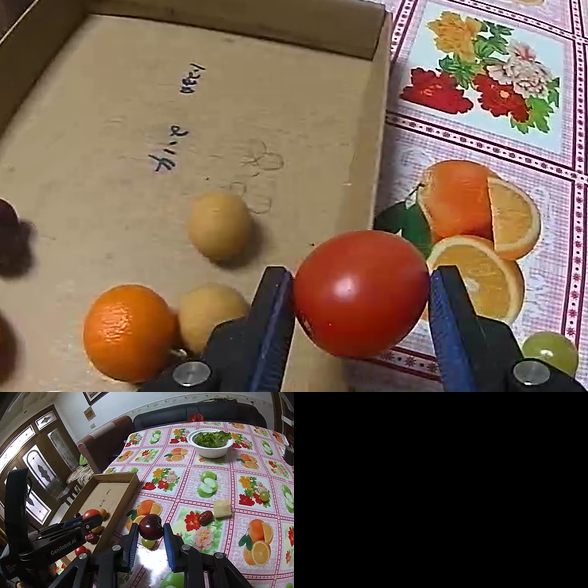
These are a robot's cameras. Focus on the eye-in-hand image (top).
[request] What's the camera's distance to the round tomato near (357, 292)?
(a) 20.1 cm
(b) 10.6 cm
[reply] b
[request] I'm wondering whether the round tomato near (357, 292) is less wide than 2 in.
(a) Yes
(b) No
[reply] a
